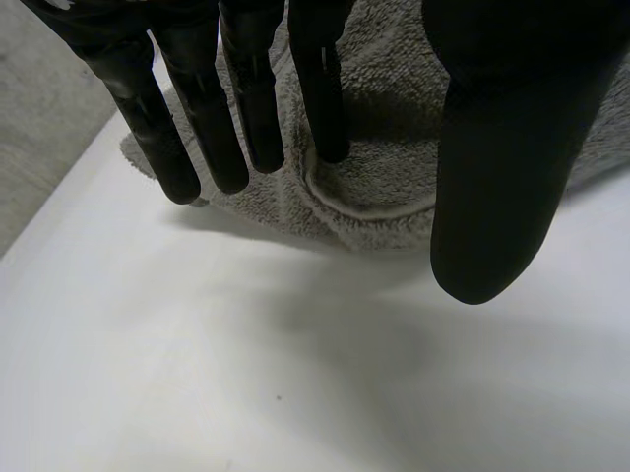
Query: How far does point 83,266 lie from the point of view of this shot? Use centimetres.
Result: 43.0
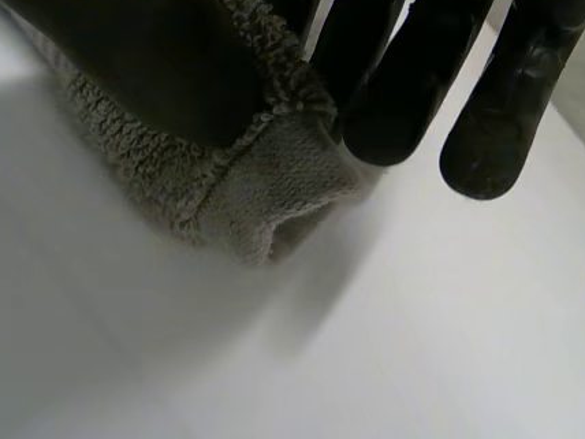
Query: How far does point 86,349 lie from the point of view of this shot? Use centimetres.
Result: 13.0
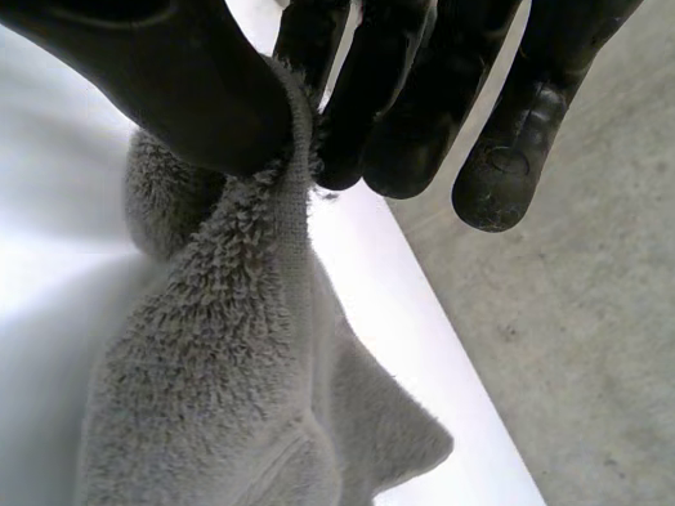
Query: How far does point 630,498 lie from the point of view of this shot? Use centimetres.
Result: 66.9
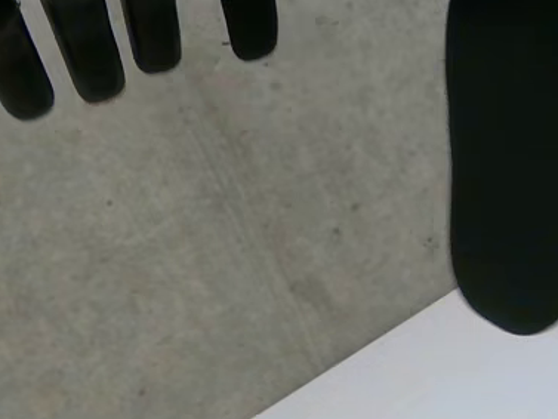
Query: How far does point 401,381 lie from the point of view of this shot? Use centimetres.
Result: 65.2
